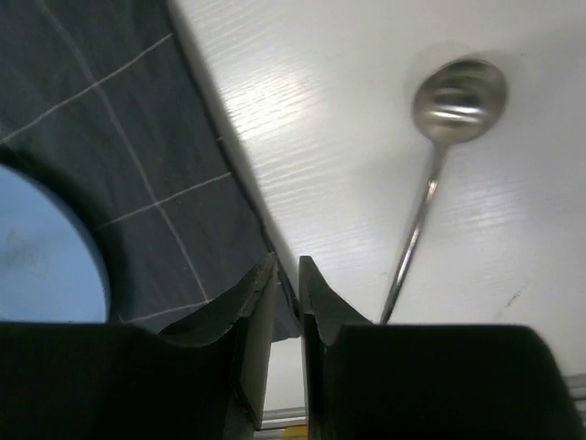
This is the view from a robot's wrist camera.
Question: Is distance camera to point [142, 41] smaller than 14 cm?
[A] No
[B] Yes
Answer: [A]

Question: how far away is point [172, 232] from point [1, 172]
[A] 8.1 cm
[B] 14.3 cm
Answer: [B]

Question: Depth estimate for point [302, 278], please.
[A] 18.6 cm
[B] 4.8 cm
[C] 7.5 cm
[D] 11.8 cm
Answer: [D]

